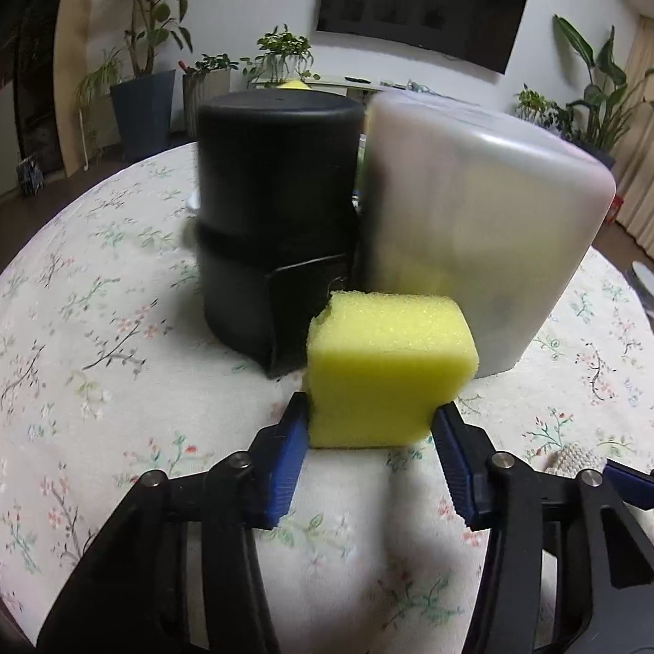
Can you estimate how wide the sponge actually is? -> 2.2 inches
At what distance from the camera does the bin appear? -> 3.6 inches
Range to the sponge? -> 3.7 inches
Distance of the canister at (277, 222) relative to the sponge at (390, 370)? -> 2.5 inches
